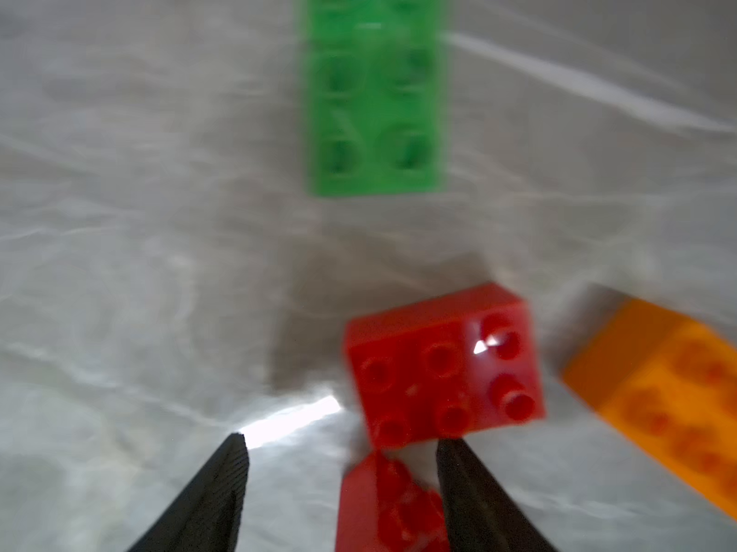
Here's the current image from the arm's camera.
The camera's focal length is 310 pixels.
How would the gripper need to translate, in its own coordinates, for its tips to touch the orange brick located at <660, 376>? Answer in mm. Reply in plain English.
You'd move 80 mm to the right, 32 mm up and 4 mm back.
